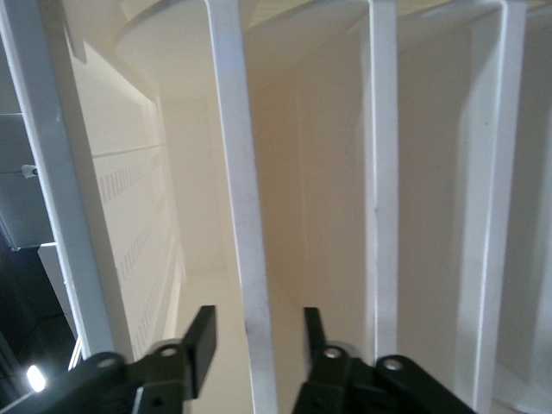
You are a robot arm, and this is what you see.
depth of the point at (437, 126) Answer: Roughly 0.210 m.
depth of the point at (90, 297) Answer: Roughly 0.125 m.
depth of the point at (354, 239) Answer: Roughly 0.189 m.
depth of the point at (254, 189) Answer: Roughly 0.132 m.
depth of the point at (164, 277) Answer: Roughly 0.331 m.
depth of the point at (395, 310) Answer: Roughly 0.172 m.
